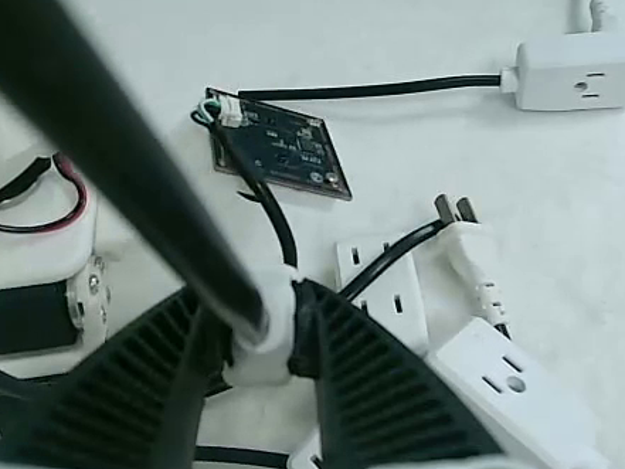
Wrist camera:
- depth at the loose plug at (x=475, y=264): 238 millimetres.
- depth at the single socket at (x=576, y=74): 267 millimetres.
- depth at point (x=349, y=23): 339 millimetres.
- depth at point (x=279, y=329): 117 millimetres.
